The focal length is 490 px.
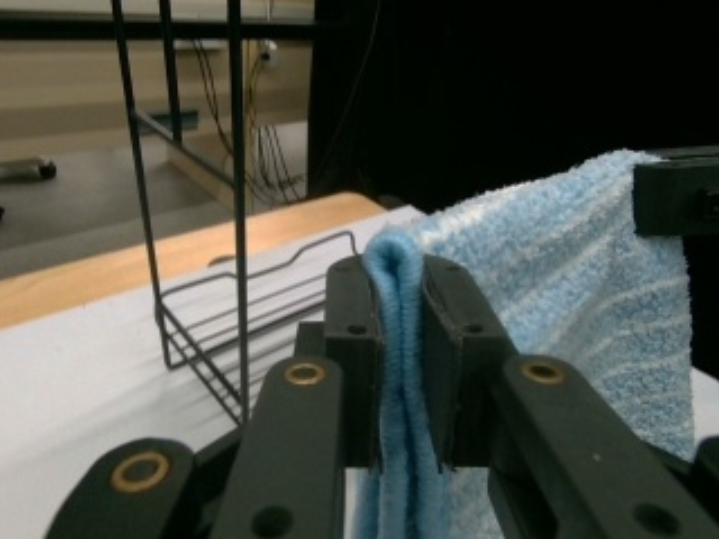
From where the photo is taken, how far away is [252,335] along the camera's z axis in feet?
1.30

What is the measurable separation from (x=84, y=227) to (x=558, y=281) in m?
1.72

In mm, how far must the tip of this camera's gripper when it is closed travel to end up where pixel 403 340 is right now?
20

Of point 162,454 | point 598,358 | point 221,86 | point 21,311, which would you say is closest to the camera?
point 162,454

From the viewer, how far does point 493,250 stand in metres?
0.12

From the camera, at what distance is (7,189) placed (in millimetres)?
1695

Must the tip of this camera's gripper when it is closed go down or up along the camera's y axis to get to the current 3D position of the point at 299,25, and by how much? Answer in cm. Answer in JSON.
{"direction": "up", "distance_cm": 60.9}

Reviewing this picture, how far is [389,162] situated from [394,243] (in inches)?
62.38

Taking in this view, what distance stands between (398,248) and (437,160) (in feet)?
4.88

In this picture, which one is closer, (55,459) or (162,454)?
(162,454)

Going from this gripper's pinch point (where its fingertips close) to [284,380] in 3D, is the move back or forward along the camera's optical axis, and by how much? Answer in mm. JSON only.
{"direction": "back", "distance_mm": 47}

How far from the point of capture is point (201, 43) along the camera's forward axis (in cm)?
136.7

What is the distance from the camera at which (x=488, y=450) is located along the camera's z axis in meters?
0.08

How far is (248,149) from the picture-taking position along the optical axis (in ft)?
5.43

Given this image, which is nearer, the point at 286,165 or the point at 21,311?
the point at 21,311

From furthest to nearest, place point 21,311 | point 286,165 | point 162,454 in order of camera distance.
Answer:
point 286,165
point 21,311
point 162,454

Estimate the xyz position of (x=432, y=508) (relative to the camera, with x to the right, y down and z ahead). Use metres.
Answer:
(0.013, 0.042, 0.087)

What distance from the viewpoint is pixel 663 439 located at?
0.607ft

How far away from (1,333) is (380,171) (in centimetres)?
138.1

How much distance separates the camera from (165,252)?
51.0 centimetres

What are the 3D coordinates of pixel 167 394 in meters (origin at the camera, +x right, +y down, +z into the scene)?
(-0.134, 0.087, 0.335)

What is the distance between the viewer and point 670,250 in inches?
6.61

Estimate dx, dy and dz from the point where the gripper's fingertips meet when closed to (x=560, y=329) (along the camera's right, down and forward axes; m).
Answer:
(0.053, 0.010, 0.029)

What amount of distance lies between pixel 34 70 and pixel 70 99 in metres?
0.10

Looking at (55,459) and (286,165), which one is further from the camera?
(286,165)

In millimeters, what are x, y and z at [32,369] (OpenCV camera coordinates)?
(-230, 70, 333)

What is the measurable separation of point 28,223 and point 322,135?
1.00m
